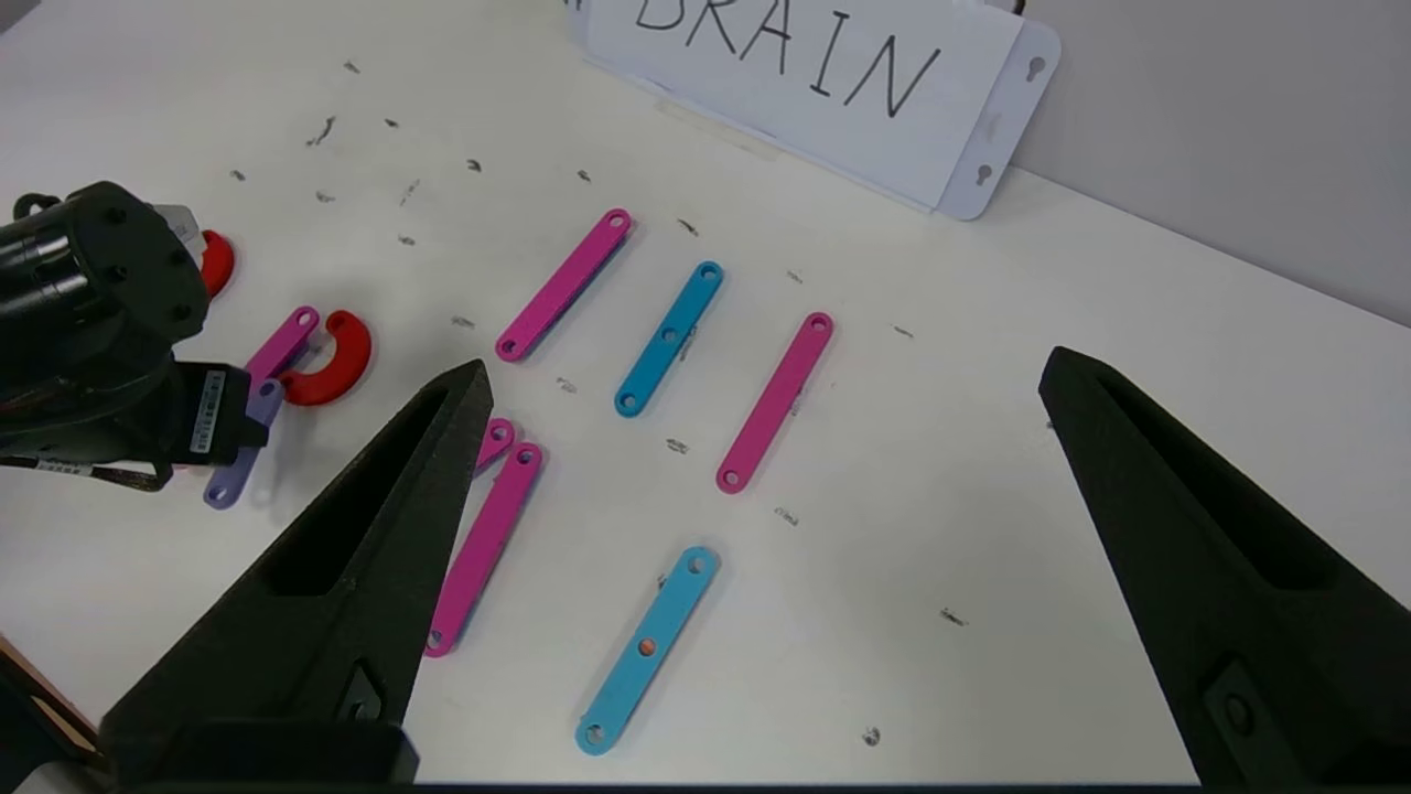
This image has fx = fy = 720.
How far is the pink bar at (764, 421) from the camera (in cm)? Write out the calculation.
Physical span ≈ 12.9 cm
Edge pixels: (724, 491), (827, 314)
Apparent span = sqrt((827 - 724)^2 + (491 - 314)^2) = 205 px
Depth = focal length * physical span / apparent span = 720 * 12.9 / 205 = 45.3 cm
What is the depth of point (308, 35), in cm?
59.2
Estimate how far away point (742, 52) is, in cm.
49.0
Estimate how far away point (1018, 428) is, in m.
0.42
